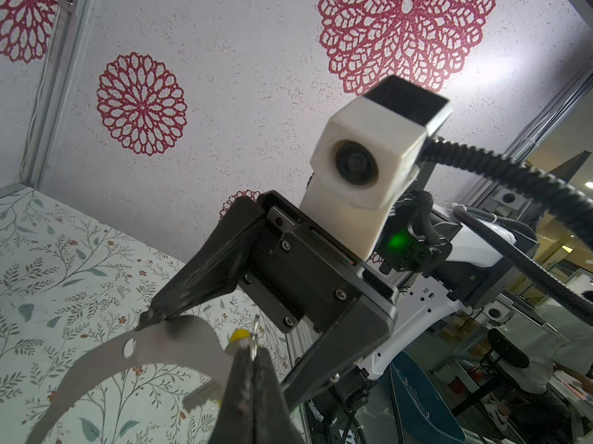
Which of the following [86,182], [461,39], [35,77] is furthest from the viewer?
[461,39]

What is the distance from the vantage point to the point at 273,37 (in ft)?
1.793

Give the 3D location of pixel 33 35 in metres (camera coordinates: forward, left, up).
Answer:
(0.386, 0.495, 0.334)

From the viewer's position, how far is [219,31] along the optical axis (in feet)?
1.701

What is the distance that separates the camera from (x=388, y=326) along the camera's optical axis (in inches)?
5.17

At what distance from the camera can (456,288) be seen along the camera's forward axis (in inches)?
17.75

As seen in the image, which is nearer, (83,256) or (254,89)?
(83,256)

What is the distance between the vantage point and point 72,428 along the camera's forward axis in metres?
0.257

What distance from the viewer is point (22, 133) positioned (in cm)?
45.2

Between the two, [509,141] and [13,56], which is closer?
[13,56]

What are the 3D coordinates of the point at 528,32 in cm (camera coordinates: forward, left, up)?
(66.5, -51.0, 40.0)

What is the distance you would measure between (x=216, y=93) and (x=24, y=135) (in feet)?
1.454

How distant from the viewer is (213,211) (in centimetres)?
66.6

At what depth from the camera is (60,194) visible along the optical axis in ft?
1.822

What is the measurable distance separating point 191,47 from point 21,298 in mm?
549

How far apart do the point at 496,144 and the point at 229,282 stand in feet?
2.783

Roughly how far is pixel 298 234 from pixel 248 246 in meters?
0.037
